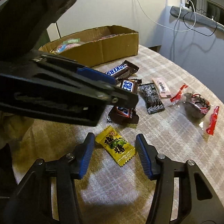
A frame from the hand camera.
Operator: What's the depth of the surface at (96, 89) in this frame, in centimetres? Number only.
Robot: 6.8
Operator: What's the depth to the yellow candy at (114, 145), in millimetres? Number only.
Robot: 118
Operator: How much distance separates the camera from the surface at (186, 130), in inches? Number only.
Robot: 4.9
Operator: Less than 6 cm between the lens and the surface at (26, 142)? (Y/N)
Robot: N.
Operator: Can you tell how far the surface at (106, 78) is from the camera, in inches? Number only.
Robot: 5.7
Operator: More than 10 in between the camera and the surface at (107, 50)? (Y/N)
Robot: N.
